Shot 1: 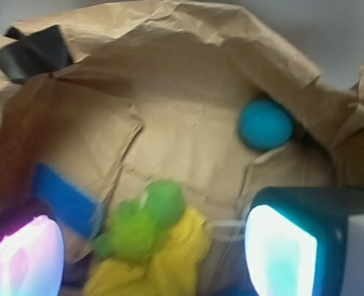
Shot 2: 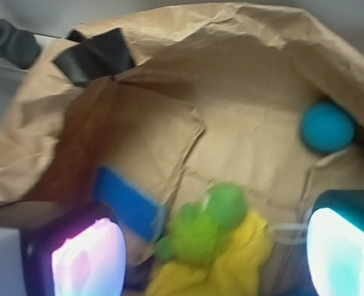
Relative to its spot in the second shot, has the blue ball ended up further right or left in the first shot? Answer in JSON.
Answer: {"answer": "left"}
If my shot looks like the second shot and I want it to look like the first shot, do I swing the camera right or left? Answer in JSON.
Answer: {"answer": "right"}
